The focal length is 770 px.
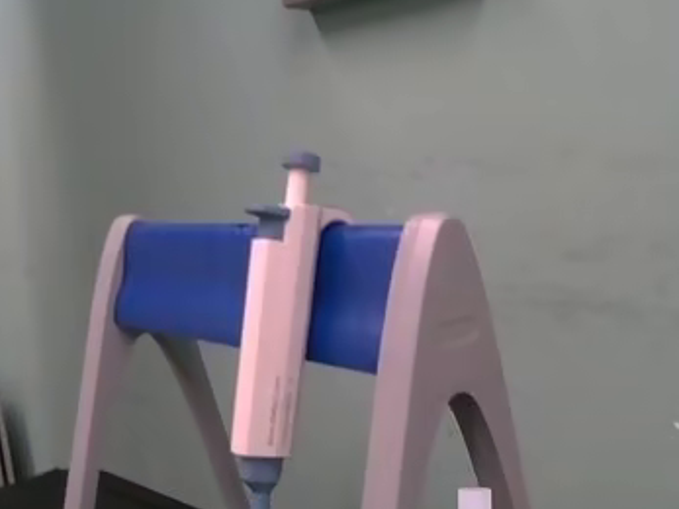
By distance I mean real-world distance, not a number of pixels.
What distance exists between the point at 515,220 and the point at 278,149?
345mm

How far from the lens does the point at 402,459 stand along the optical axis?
31.5 centimetres

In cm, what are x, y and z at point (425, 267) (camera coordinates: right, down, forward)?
(3.7, 0.6, 32.4)

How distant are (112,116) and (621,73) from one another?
2.662ft

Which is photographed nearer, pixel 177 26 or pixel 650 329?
pixel 650 329

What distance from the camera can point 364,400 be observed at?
89.7 cm

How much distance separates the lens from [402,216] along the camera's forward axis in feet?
2.765

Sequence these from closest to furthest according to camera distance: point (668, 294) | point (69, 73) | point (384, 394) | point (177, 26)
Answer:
point (384, 394) < point (668, 294) < point (177, 26) < point (69, 73)

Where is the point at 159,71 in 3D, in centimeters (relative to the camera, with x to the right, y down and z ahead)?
(-24.4, -24.9, 112.3)

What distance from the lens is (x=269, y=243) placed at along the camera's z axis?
362 millimetres

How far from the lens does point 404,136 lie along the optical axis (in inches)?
32.66

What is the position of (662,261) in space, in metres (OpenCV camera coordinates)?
(0.280, 0.005, 0.644)

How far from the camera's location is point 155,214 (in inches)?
46.15

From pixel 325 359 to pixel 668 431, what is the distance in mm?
428

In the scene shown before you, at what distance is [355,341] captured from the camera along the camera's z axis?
357 mm

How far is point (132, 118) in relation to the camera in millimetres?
1186

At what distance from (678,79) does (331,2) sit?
1.304 feet

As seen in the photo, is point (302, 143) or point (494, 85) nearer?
point (494, 85)

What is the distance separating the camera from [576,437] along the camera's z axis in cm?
72.0

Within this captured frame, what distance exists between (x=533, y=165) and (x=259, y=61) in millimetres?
403

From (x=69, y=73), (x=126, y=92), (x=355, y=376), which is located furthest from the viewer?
(x=69, y=73)

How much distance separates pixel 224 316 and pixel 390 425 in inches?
6.06

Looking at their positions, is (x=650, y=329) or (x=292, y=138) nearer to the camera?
(x=650, y=329)
